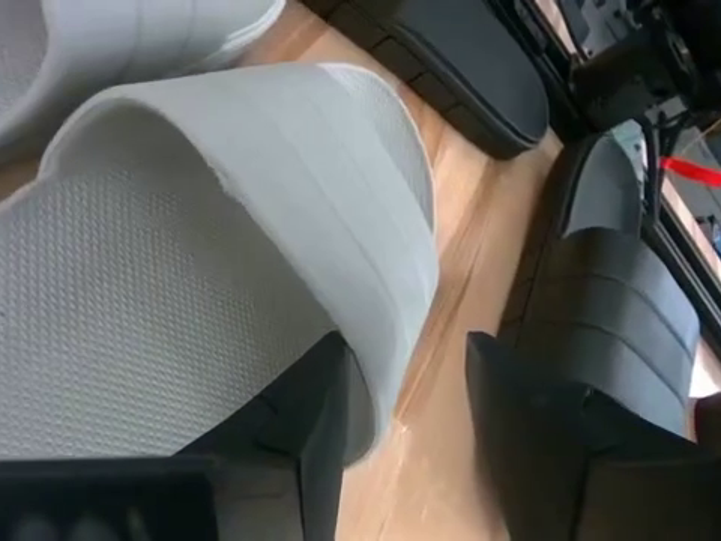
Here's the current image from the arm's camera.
(1) Counting pixel rows from the top of the image, which of the black slide at (x=443, y=44) or the light grey slide at (x=214, y=233) has the lower row index?
(a) the light grey slide (b) the black slide
Solution: (b) the black slide
(2) With pixel columns counted from the left edge, is the light grey slide at (x=214, y=233)'s column minus the centre column positive or negative?
(a) negative (b) positive
Solution: (a) negative
(3) Which direction should the light grey slide at (x=214, y=233) be pushed, toward the camera or away from the camera, so it ends up the same distance from the lens as the black slide at (x=443, y=44)?
(a) away from the camera (b) toward the camera
Solution: (a) away from the camera
(4) If the black slide at (x=443, y=44) and the light grey slide at (x=214, y=233) were packed into a tray keeping their left-to-right order from the photo, which end would the light grey slide at (x=214, y=233) go in, right or left?
(a) right (b) left
Solution: (b) left
